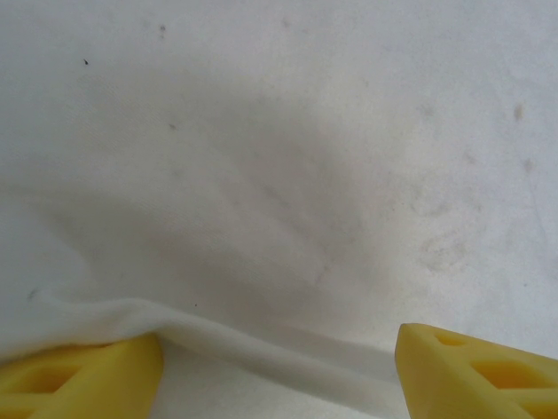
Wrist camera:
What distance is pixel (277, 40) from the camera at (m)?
0.108 meters
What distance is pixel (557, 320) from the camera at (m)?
0.168 meters
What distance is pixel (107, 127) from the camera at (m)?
0.086 meters
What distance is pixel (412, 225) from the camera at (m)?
0.130 meters
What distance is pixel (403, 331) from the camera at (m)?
0.091 meters
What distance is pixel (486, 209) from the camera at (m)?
0.148 meters
